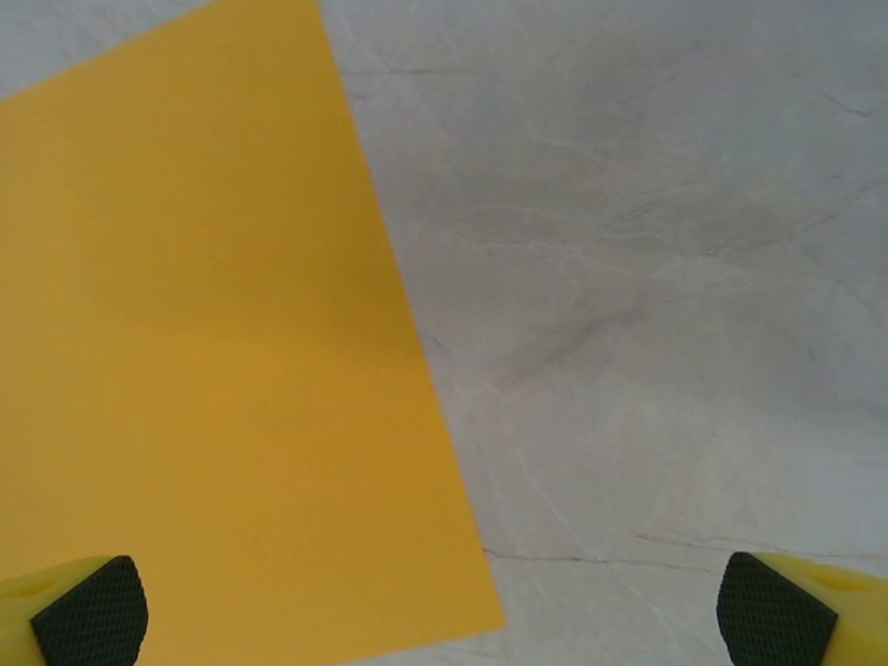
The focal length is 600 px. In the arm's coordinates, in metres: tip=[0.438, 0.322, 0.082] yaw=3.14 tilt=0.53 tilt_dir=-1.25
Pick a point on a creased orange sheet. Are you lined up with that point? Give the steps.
Creased orange sheet: pixel (188, 382)
Going straight down, the gripper lands at: (475, 502)
Gap right in the image ~ -0.084 m
Gap up in the image ~ 0.033 m
Image right, in the arm's axes = (cos(yaw), sin(yaw)) = (cos(3.14), sin(3.14)) = (-1.000, 0.002)
Image up, in the arm's axes = (-sin(yaw), cos(yaw)) = (-0.002, -1.000)
Move = gap right * image right + gap up * image up = -0.084 * (-1.000, 0.002) + 0.033 * (-0.002, -1.000) = (0.084, -0.033) m
New position = tip + move = (0.438, 0.322) + (0.084, -0.033) = (0.522, 0.289) m
Length of the move = sqrt(0.084**2 + (-0.033)**2) = 0.090 m
Lined up (within 0.02 m)? 0.090 >= 0.02, so no
